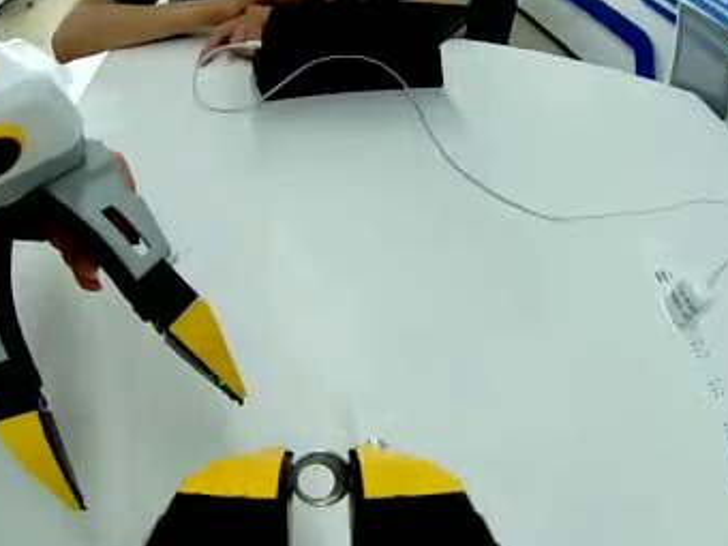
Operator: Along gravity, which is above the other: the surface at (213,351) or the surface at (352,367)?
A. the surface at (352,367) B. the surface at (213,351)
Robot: B.
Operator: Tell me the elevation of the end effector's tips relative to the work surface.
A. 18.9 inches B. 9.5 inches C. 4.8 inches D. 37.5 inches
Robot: C.
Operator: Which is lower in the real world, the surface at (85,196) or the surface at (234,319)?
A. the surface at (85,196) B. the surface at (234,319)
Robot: B.
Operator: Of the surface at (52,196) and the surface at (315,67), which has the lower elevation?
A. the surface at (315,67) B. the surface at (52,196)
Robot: A.
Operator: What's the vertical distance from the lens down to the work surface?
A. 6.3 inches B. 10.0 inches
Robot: B.
